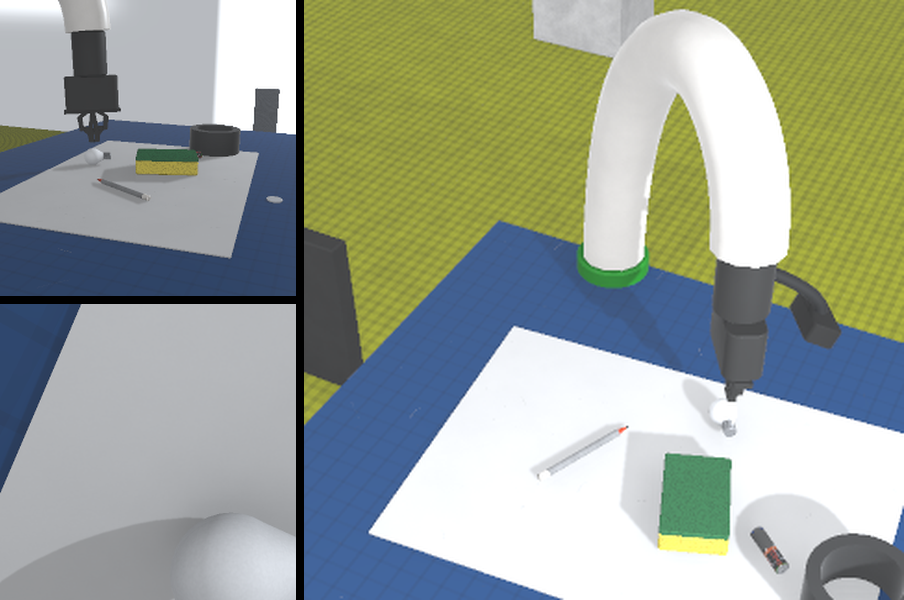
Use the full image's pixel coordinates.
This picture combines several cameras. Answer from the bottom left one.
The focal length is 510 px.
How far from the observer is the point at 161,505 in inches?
5.26

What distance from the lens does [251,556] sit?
4.37 inches

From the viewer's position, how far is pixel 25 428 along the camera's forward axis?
0.127 metres

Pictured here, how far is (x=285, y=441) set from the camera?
0.406 feet

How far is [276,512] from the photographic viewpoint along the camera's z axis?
0.437 ft

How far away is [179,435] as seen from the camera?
0.124m

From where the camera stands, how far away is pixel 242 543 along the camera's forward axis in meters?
0.113

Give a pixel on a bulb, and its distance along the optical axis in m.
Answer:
[255,570], 0.110 m
